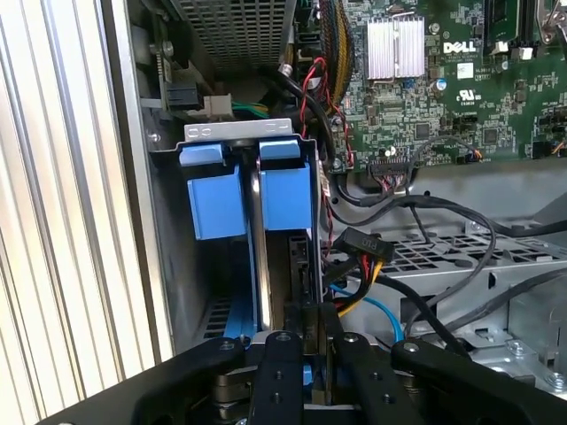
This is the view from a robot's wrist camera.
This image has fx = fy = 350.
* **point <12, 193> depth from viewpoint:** 11.8 in.
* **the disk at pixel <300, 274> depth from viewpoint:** 6.5 in.
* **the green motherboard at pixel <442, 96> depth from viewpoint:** 11.1 in.
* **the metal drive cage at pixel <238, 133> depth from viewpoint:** 5.7 in.
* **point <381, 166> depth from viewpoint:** 11.1 in.
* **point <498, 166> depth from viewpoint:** 12.1 in.
